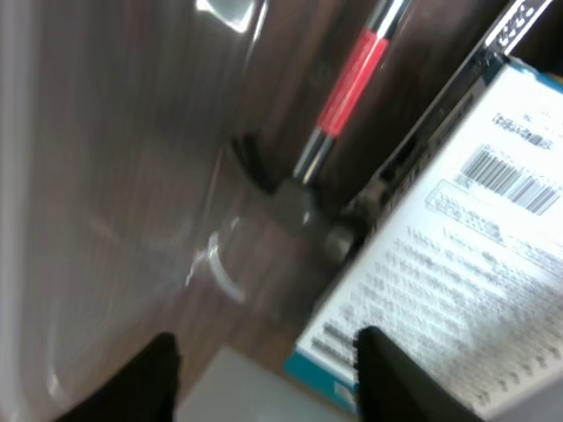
In this photo, does pixel (296, 335) lie less than 10 inches from the point the shot was taken from? Yes
Please compare pixel (103, 156) and pixel (204, 95) and say which is nearer to the camera. Pixel (204, 95) is the nearer one.
How far back from the lens is pixel (404, 118)? Answer in inches. Looks like 5.9 inches.
How far is pixel (215, 299) from me, looking through this camera? Answer in inches. It's 8.3 inches away.
Tell me the distance from the viewpoint to pixel (35, 53). Answer in inches. I'd say 7.8 inches.
